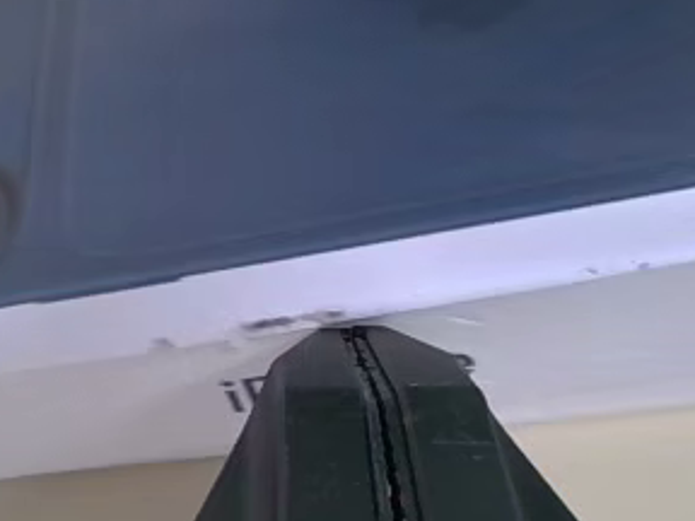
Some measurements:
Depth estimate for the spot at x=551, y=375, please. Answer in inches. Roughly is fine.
about 4 inches
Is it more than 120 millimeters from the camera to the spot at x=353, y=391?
no
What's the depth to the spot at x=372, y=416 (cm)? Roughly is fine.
about 8 centimeters
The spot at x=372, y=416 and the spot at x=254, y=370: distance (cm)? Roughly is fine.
about 3 centimeters
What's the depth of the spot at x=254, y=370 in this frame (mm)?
about 103 millimeters
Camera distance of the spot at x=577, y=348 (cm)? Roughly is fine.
about 11 centimeters
